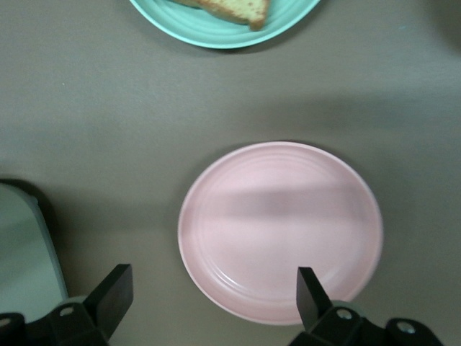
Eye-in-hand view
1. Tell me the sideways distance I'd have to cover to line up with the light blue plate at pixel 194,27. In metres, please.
Left by 0.023 m
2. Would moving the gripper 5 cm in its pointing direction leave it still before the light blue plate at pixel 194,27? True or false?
True
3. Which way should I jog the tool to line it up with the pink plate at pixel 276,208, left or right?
Right
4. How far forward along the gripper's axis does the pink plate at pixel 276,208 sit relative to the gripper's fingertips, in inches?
Roughly 5.1 in
